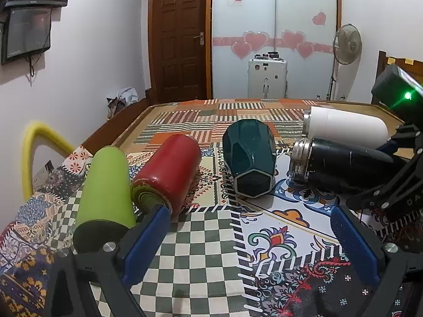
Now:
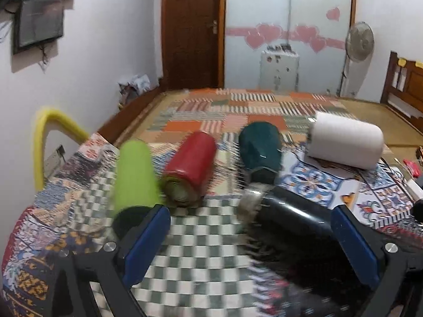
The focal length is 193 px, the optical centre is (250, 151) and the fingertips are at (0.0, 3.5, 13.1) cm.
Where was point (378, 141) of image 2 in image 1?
[381, 135]
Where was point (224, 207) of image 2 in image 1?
[210, 220]
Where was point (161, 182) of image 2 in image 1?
[133, 193]
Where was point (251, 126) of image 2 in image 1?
[237, 125]
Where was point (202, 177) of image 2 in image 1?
[181, 186]
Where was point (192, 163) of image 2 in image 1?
[167, 169]
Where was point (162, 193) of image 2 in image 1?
[134, 205]
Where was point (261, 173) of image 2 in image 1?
[250, 177]
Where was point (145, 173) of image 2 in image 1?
[117, 183]
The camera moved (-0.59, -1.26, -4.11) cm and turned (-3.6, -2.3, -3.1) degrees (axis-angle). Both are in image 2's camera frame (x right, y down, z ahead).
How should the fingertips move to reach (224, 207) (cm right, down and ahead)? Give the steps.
Same point in image 1: (210, 220)
Lens distortion: small
With the camera's turn undone = (210, 220) rotated by (3.6, 2.3, 3.1) degrees = (215, 204)
Disparity in x = 215 - 224 = -9 px, too small to triangulate
Estimated depth ≈ 24.2 cm
Right of the camera ≈ -3.3 cm
Down from the camera ≈ 7.3 cm
From the fingertips = (right, down, depth) - fingertips = (-3.3, 7.3, 24.2) - (0.0, 3.5, 13.1) = (-3.3, 3.8, 11.1) cm
Between the fingers? no
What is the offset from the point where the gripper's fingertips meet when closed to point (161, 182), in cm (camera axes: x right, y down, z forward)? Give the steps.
Same point in image 1: (133, 193)
Lens distortion: too large to triangulate
Estimated depth ≈ 21.8 cm
Right of the camera ≈ -11.0 cm
Down from the camera ≈ 3.9 cm
From the fingertips = (right, down, depth) - fingertips = (-11.0, 3.9, 21.8) - (0.0, 3.5, 13.1) = (-11.0, 0.4, 8.7) cm
Between the fingers? no
